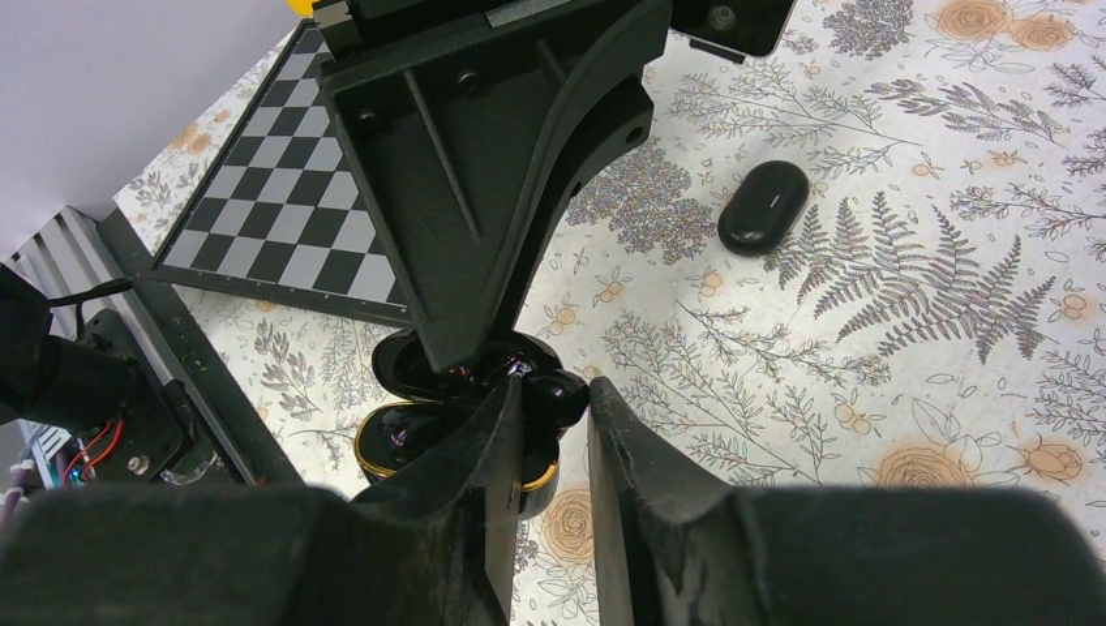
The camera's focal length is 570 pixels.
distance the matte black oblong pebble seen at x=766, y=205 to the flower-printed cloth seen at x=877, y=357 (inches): 4.1
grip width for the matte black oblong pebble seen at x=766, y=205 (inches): 1.5
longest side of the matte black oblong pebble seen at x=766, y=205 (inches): 2.6
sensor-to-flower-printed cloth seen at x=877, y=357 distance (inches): 11.7
